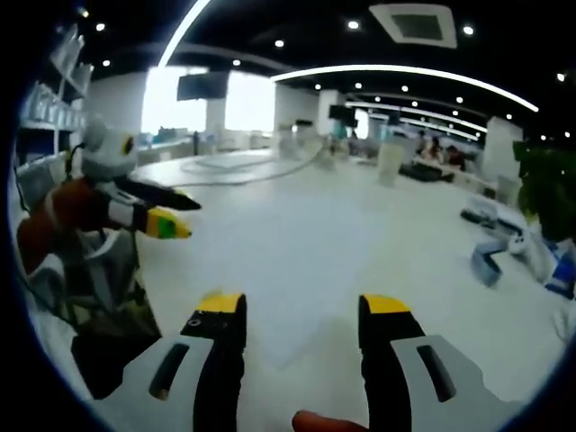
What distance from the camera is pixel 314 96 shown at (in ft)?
18.323

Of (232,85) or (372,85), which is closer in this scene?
(232,85)

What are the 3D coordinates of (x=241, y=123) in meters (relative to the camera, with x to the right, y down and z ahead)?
(-1.534, -2.232, 4.469)

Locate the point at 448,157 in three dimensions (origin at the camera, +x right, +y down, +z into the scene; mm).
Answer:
(2978, -1037, 2903)

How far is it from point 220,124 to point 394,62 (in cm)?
429.5

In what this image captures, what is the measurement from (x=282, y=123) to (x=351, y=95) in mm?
2475

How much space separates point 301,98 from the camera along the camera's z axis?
17.492ft

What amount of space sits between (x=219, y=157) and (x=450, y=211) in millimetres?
909

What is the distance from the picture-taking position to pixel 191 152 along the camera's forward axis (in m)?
2.059

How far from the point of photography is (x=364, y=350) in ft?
0.232

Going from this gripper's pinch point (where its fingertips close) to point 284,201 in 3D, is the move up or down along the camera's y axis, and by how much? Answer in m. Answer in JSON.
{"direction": "up", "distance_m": 0.071}

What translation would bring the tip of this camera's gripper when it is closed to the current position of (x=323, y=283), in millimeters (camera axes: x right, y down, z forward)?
(10, 14, 40)

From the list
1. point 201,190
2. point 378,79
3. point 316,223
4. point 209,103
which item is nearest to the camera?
point 316,223

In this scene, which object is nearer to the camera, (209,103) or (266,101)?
(209,103)

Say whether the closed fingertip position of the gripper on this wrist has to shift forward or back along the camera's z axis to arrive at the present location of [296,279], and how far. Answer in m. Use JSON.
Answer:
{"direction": "forward", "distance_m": 0.042}

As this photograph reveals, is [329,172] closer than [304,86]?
Yes

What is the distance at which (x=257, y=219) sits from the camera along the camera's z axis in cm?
27.6

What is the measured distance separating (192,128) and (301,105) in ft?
11.171

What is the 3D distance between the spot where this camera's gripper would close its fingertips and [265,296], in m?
0.049

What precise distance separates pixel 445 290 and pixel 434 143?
4.496 m

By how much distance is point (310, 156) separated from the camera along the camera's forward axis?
2.558 ft

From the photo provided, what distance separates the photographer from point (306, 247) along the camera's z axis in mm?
221

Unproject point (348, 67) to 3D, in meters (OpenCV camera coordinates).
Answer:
(1.129, -3.343, 3.479)

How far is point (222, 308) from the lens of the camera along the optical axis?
80 millimetres

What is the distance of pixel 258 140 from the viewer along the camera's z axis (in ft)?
14.097

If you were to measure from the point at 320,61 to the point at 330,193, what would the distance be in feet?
16.351

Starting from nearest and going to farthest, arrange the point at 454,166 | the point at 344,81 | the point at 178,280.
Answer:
the point at 178,280
the point at 454,166
the point at 344,81
